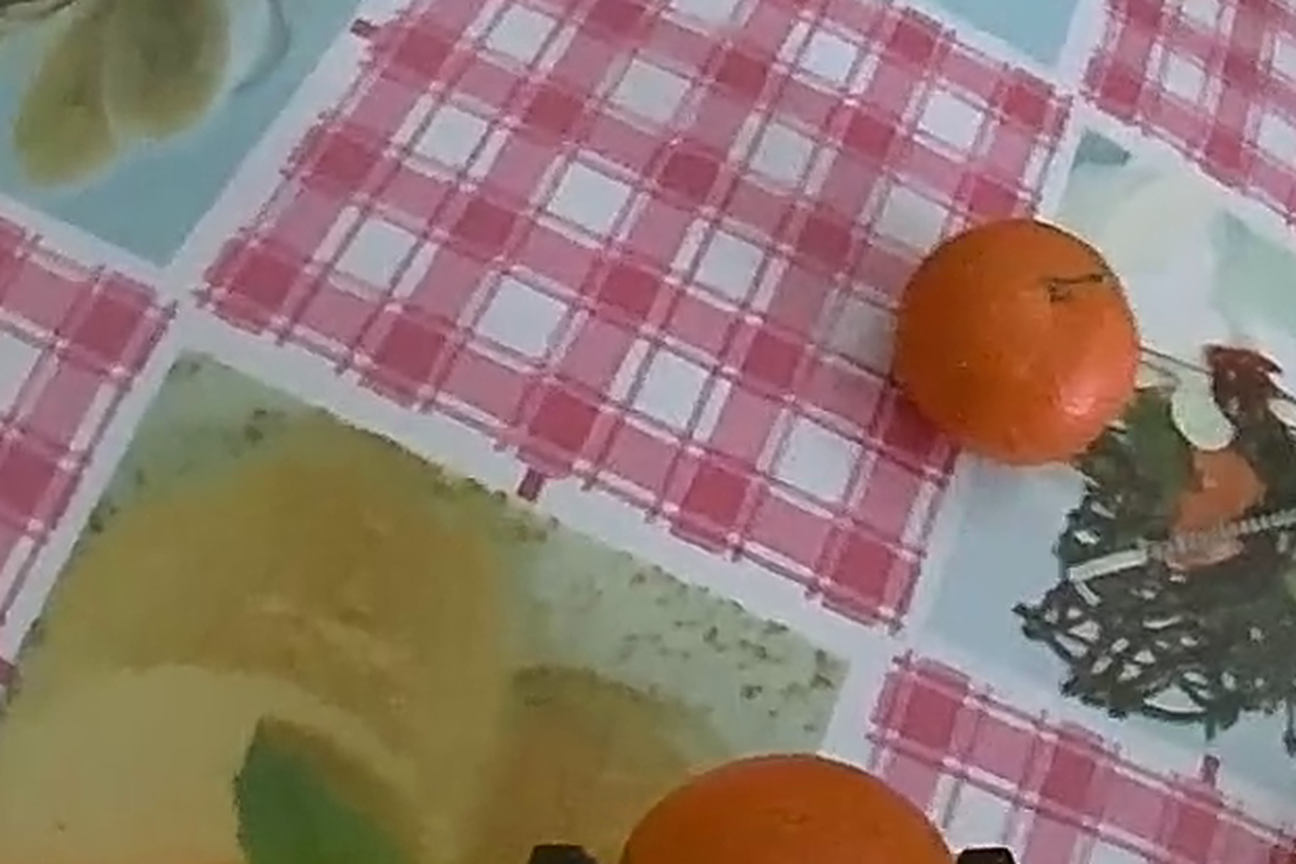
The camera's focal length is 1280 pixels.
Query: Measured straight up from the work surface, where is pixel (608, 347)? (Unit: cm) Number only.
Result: 0.0
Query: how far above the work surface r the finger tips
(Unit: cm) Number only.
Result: 4.8
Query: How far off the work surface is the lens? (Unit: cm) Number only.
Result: 17.8
